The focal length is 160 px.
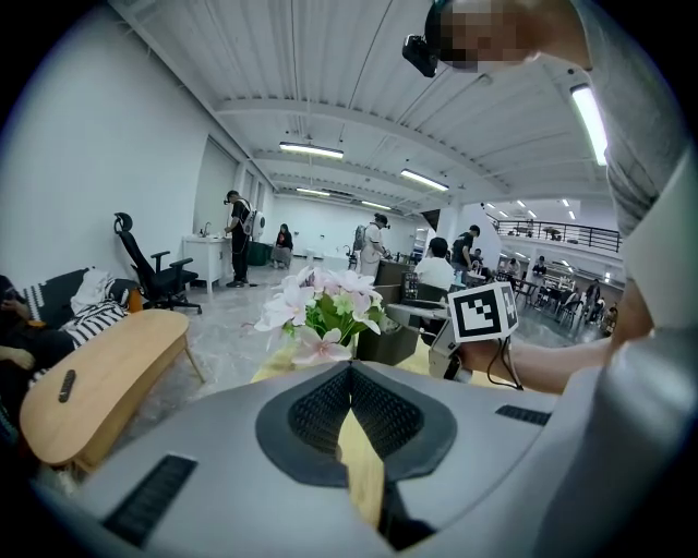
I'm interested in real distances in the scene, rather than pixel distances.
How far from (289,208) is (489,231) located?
21.111 ft

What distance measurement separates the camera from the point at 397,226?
5211 mm

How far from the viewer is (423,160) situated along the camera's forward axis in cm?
275.2

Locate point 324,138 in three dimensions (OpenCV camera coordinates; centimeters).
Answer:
(-44.1, -276.3, 258.8)

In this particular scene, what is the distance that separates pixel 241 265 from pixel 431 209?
5.617m

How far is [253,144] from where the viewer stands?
9.037 ft

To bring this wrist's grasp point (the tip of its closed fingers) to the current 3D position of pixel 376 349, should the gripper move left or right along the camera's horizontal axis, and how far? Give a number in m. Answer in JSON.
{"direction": "right", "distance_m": 0.045}

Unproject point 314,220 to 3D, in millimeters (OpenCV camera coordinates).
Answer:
(-1078, -2015, 5212)

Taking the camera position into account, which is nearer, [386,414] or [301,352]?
[386,414]

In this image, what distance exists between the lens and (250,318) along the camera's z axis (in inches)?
67.77

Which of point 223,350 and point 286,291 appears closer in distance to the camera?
point 286,291

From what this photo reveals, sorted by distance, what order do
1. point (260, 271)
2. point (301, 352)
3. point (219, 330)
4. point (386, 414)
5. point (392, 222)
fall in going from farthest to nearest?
point (392, 222) → point (260, 271) → point (219, 330) → point (301, 352) → point (386, 414)

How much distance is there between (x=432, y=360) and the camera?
0.236m

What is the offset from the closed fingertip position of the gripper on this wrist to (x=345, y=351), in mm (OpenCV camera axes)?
(-11, 34, 87)

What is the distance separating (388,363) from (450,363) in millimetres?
135

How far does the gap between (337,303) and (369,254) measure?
2548 millimetres

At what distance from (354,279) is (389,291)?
0.472ft

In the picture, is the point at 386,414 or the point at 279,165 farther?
the point at 279,165

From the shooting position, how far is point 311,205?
16.709 feet

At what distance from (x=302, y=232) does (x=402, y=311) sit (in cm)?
546.8

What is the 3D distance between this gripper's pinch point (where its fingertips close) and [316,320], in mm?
158

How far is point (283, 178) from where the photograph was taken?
179.01 inches

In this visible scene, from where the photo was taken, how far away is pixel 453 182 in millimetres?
3274

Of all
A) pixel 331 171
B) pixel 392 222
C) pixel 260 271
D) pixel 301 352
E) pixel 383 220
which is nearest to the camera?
pixel 301 352

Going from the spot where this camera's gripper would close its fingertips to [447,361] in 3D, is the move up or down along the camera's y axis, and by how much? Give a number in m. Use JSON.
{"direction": "down", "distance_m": 0.066}

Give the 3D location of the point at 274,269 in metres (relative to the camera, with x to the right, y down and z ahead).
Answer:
(-1.885, -0.305, 4.054)

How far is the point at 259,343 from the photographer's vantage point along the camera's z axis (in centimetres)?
136.2
